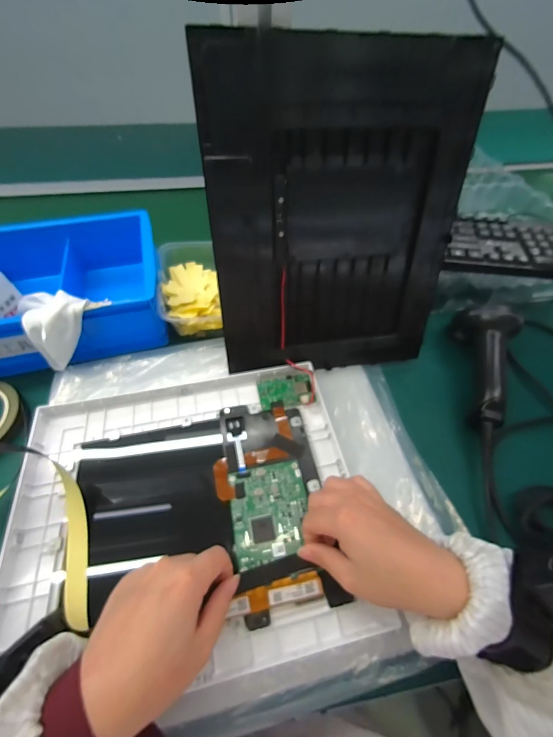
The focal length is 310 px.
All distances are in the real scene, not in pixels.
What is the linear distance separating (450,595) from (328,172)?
1.082 feet

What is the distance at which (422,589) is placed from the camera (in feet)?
0.651

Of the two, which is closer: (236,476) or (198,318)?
(236,476)

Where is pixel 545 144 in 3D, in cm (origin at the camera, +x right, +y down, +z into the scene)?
(47.0, -39.2, 54.4)

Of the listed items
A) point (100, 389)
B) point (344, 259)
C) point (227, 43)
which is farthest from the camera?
point (100, 389)

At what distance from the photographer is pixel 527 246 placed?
420 millimetres

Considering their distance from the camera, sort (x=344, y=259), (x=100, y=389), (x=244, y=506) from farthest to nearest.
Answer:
1. (x=100, y=389)
2. (x=344, y=259)
3. (x=244, y=506)

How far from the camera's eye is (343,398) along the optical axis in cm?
36.7

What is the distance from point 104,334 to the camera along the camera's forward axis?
390mm

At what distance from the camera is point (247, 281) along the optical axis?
0.306 metres

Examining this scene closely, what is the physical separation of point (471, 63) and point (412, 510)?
37.9 centimetres

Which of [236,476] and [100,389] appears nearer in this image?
[236,476]

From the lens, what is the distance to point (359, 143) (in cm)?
26.6

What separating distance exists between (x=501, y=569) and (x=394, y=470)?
131 millimetres

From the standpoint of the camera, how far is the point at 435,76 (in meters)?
0.248

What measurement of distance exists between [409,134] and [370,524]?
32.1 cm

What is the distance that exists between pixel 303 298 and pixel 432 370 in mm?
199

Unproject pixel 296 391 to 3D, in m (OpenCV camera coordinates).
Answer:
(0.023, 0.027, 0.363)

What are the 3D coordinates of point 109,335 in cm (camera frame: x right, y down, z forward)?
(-21.4, -4.2, 39.7)

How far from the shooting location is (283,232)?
28.8 cm

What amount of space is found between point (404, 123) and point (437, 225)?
100 millimetres

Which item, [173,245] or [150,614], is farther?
[173,245]

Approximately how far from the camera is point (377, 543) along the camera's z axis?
8.46 inches
